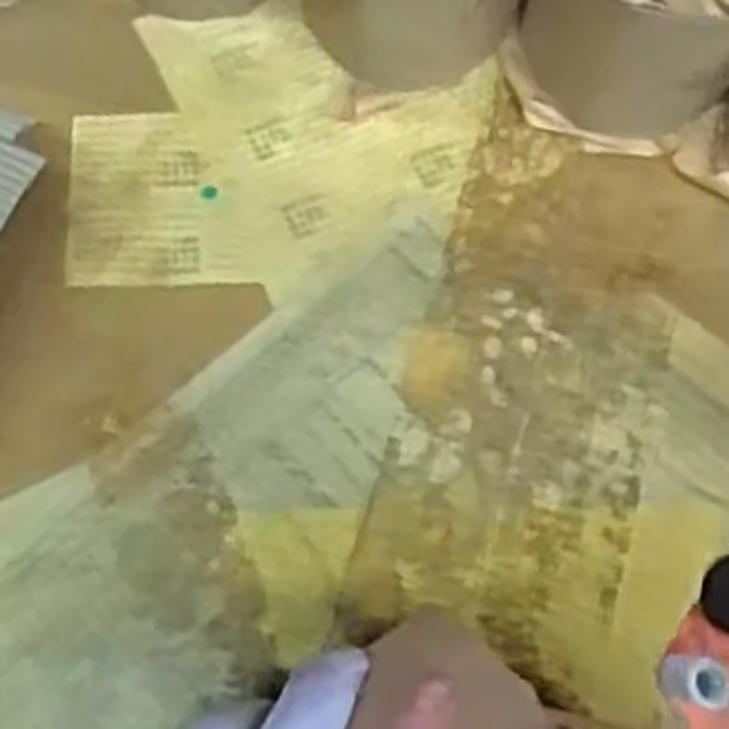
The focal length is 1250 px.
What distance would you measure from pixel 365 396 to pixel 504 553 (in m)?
0.08

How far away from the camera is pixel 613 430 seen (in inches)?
20.03

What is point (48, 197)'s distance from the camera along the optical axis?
0.52m

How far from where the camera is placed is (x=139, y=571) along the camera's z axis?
0.48 metres

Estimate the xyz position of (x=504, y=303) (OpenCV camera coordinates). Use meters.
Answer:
(0.056, -0.026, 0.515)

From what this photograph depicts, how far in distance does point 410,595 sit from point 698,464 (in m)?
0.12

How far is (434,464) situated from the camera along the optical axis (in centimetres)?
49.8

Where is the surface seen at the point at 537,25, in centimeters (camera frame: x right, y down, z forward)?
(7.5, -14.7, 53.8)

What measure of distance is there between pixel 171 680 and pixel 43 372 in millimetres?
128

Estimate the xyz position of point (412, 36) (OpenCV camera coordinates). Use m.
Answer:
(0.020, -0.134, 0.506)

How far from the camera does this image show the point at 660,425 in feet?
1.67

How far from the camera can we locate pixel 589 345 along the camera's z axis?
517 mm

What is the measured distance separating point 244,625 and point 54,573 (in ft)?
0.24

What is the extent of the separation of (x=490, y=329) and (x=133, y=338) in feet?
0.48

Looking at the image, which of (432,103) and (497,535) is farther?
(432,103)

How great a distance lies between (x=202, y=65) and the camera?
544 mm

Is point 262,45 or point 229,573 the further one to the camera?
point 262,45

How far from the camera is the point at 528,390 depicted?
50.9cm

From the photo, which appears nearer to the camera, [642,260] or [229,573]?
[229,573]

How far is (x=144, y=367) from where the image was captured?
50.1 cm

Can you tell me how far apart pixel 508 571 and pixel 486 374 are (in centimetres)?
7.6
